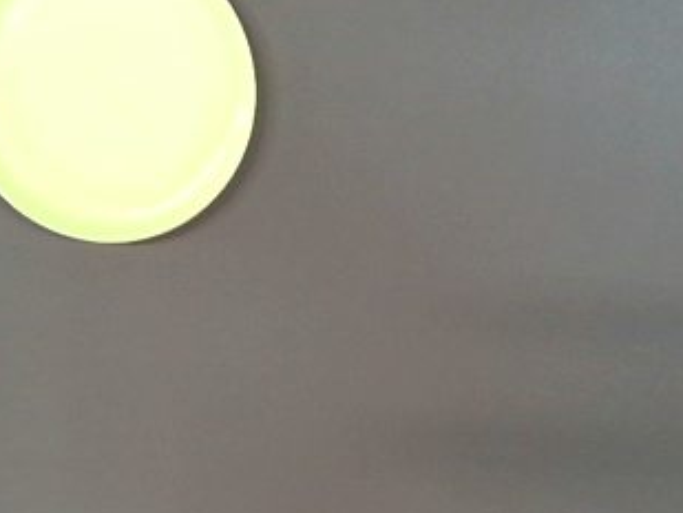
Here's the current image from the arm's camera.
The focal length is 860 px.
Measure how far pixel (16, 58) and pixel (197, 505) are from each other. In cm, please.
33
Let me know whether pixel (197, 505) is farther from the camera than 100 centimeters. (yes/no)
no
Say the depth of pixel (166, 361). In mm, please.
582
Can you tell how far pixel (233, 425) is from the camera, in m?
0.60
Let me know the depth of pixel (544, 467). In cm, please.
62
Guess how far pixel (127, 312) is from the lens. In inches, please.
23
